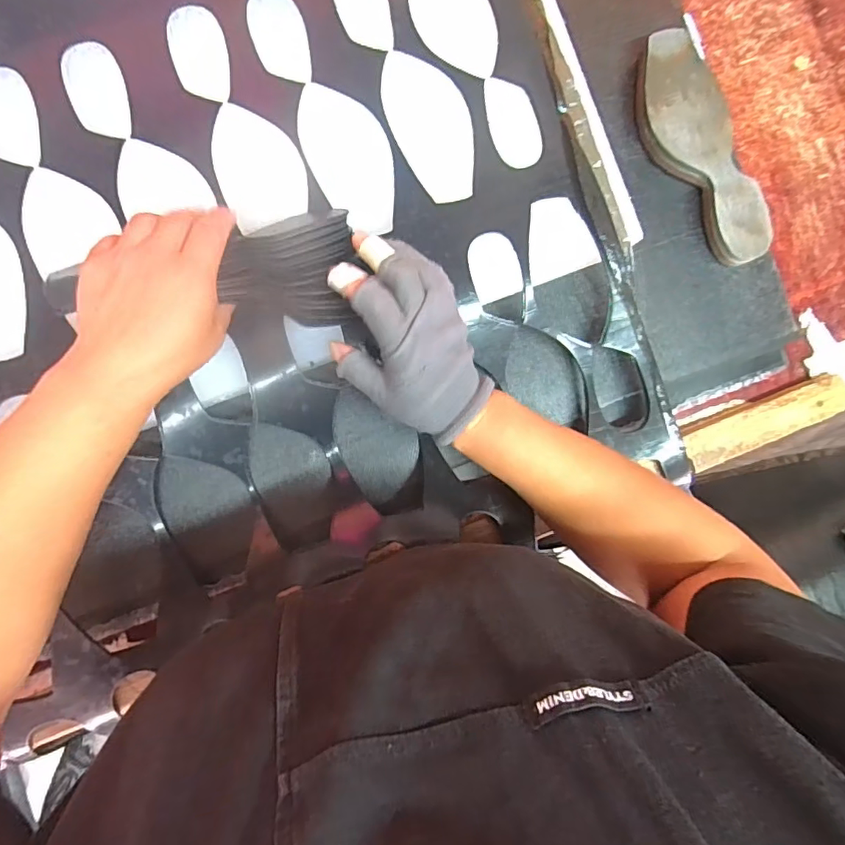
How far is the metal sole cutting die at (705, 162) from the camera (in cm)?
44.3
